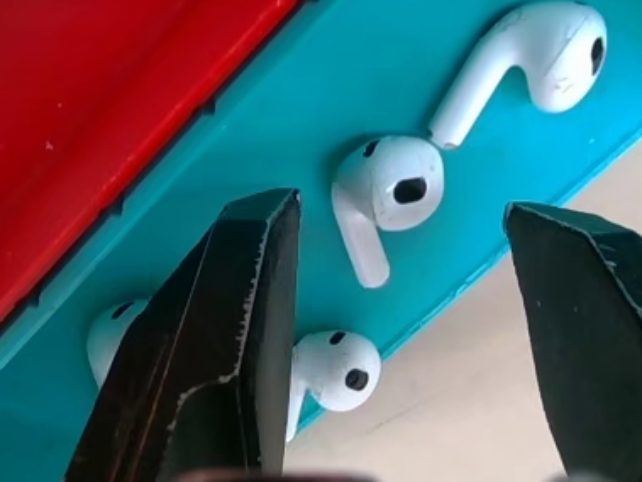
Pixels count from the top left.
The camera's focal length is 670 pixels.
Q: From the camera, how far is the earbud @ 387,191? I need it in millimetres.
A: about 105 millimetres
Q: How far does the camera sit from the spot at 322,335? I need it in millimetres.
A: about 133 millimetres
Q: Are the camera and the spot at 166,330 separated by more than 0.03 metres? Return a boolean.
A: true
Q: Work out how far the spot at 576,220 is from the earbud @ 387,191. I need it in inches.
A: about 1.1 inches
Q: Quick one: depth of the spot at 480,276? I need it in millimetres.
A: about 133 millimetres
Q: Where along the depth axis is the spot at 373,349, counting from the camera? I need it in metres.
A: about 0.132 metres
